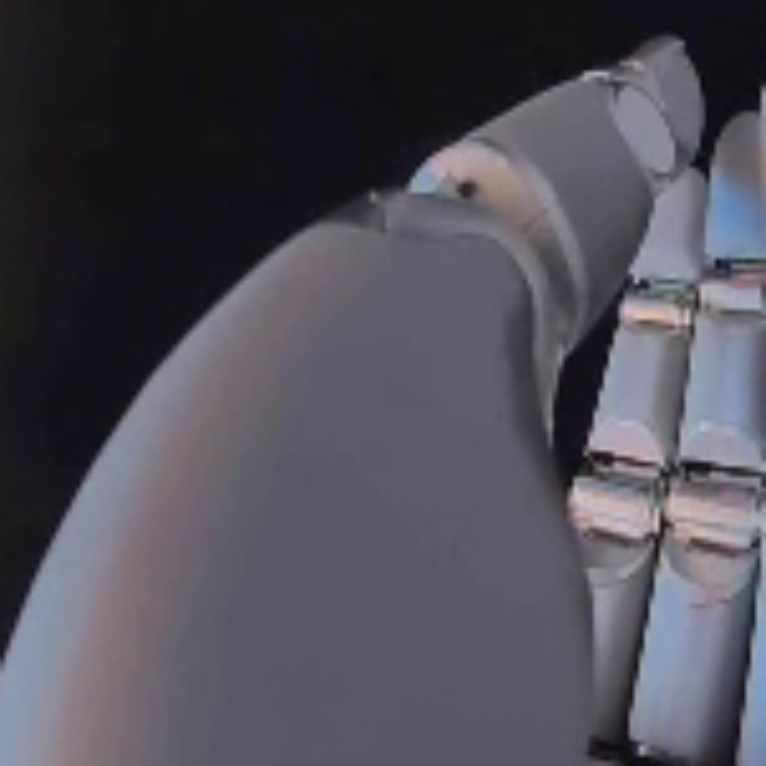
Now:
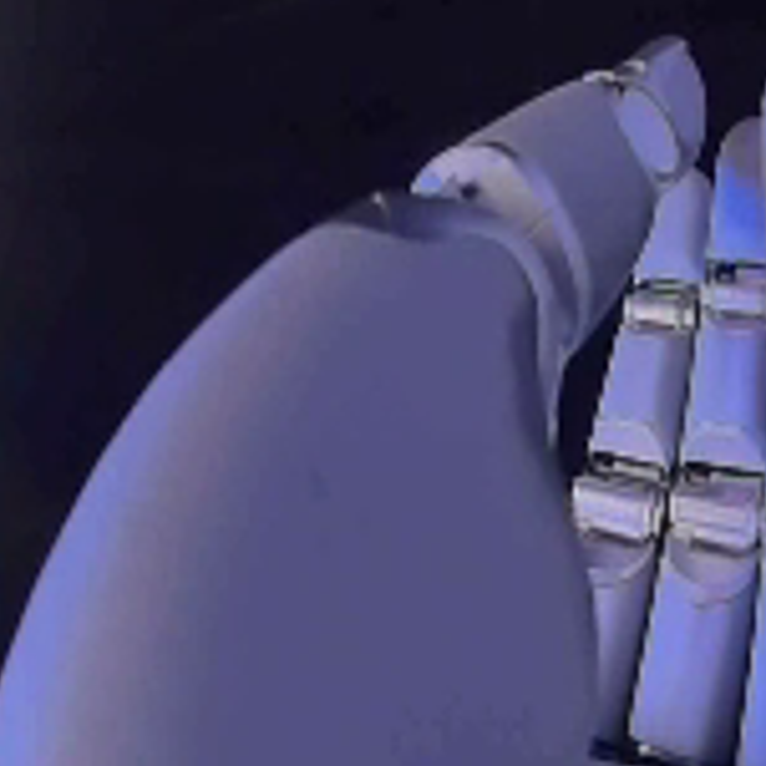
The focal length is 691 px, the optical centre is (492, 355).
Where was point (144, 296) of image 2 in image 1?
[147, 264]
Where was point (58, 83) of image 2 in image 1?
[53, 63]
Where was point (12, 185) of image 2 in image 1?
[11, 167]
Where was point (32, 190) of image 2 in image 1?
[32, 170]
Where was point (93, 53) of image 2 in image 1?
[88, 30]
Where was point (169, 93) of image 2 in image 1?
[166, 64]
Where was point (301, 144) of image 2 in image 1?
[299, 103]
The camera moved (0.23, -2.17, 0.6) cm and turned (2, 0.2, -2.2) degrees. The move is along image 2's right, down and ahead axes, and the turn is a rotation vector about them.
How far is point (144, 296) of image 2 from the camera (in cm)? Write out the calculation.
In image 1: (147, 264)
Lens distortion: too large to triangulate
Estimated depth ≈ 85.5 cm
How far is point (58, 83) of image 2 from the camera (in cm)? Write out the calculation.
In image 1: (53, 63)
Lens distortion: too large to triangulate
Estimated depth ≈ 106.1 cm
